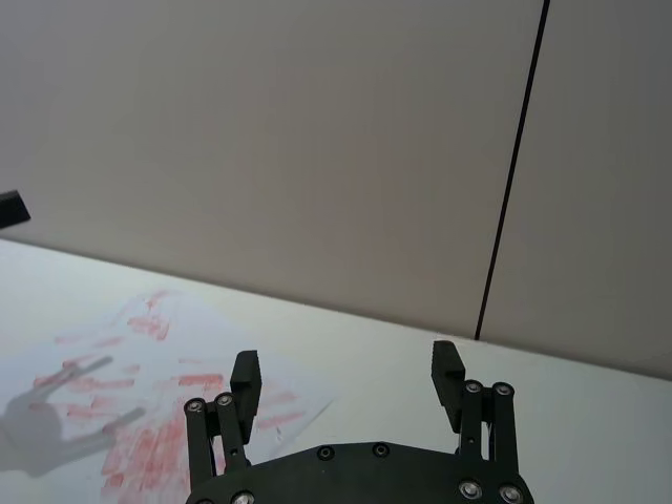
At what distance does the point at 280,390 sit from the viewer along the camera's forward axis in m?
0.394

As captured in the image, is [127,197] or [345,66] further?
[127,197]

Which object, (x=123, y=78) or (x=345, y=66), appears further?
(x=123, y=78)

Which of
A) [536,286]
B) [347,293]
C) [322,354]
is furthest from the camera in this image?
[347,293]

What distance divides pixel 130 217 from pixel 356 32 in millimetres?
387

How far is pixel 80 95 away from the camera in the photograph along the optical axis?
481 mm

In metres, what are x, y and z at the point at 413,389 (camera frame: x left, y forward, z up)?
(-0.077, 0.397, -0.131)

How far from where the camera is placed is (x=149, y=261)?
0.584 metres

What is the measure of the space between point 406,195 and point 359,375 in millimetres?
184

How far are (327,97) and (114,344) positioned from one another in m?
0.340

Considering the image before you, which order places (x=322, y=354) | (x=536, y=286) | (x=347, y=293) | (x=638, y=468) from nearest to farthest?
1. (x=638, y=468)
2. (x=536, y=286)
3. (x=322, y=354)
4. (x=347, y=293)

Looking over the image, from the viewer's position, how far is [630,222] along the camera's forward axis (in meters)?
0.340

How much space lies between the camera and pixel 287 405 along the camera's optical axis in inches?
14.89

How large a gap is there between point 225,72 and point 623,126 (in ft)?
1.140

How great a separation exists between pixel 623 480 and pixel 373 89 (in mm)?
373

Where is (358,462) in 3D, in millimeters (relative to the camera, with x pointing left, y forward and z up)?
(-7, 108, -55)

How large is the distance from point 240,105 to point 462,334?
341 mm

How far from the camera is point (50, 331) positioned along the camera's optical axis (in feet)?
1.505

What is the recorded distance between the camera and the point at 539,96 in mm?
319

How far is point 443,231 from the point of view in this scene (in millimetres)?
407

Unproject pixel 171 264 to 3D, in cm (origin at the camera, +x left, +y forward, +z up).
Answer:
(22.4, 57.1, -1.6)

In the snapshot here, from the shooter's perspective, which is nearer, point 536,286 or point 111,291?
point 536,286

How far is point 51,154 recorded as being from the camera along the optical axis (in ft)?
1.795
